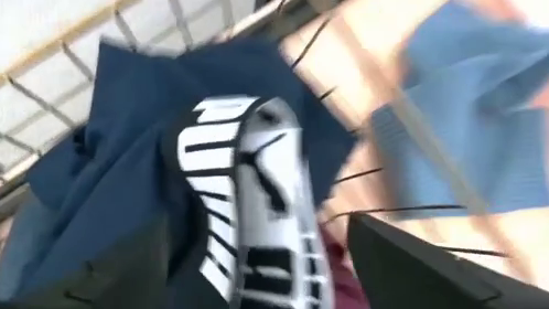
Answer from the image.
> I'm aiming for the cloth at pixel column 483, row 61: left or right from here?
In this image, the cloth at pixel column 483, row 61 sits on the gripper's right.
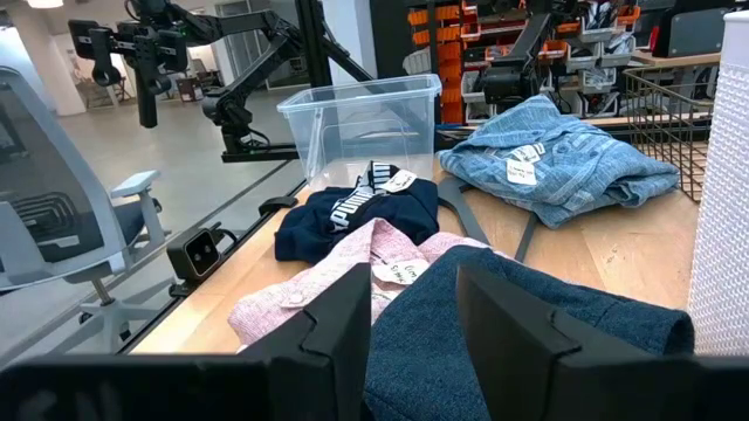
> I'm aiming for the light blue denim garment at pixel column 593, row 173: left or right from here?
In this image, the light blue denim garment at pixel column 593, row 173 sits on the gripper's right.
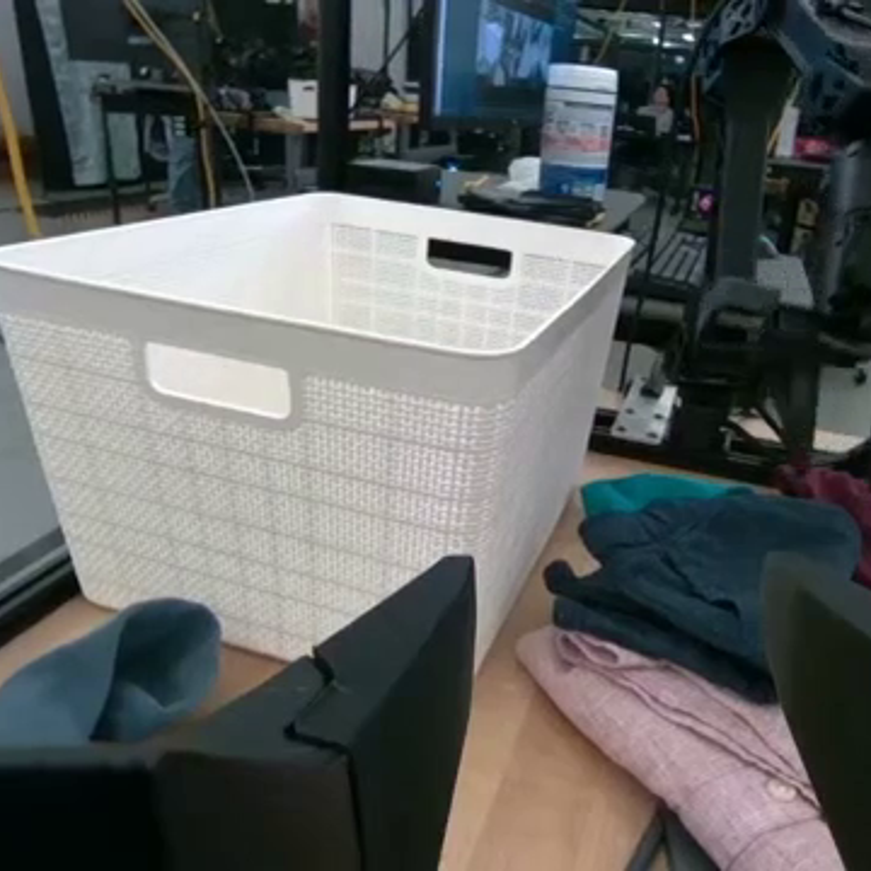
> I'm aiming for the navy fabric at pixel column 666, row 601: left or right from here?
In this image, the navy fabric at pixel column 666, row 601 sits on the gripper's right.
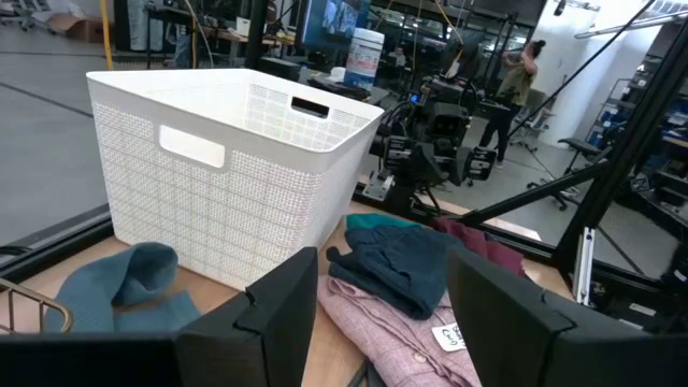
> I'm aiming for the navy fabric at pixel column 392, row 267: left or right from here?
In this image, the navy fabric at pixel column 392, row 267 sits on the gripper's right.
